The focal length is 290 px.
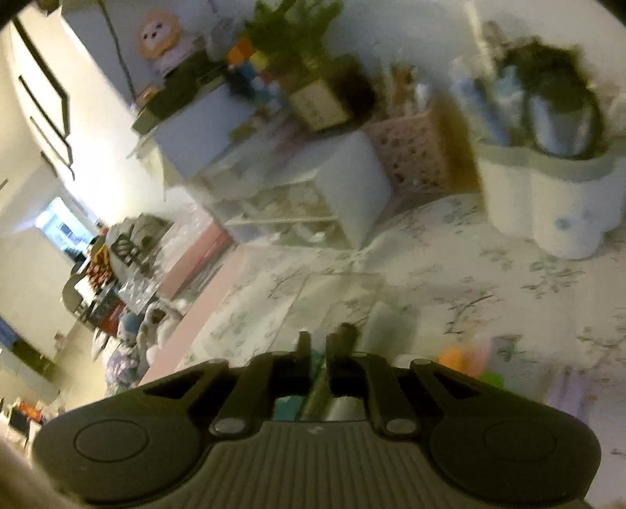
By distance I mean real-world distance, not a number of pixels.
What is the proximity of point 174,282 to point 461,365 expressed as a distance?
1.885 ft

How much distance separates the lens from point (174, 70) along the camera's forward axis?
271 millimetres

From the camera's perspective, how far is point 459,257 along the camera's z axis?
22.9 centimetres

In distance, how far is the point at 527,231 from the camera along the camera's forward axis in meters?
0.187

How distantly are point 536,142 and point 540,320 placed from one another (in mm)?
118

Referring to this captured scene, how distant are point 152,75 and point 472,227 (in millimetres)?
439

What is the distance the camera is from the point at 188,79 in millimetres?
271

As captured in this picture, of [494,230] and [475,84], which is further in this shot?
[494,230]

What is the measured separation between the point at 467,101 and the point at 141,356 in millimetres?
833

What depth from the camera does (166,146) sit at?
0.839 ft

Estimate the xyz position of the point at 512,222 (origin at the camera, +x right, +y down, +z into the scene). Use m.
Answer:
(0.159, -0.040, 0.194)

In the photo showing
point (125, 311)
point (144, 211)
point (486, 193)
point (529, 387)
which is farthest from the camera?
point (144, 211)

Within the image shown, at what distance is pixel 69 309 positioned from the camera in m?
2.209

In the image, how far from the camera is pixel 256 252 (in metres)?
0.403

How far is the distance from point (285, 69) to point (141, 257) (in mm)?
589

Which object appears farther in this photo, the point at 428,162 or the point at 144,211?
the point at 144,211

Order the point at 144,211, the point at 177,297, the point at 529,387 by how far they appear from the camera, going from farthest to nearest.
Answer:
the point at 144,211
the point at 177,297
the point at 529,387

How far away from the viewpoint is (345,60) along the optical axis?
25.8 cm

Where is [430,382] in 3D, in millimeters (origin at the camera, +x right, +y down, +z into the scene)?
(31, 30, 71)

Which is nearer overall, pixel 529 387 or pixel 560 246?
pixel 529 387

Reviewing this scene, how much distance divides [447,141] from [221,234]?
1.745ft

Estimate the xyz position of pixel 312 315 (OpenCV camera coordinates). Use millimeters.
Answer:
(-2, 41, 270)

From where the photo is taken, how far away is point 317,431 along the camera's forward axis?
54 millimetres
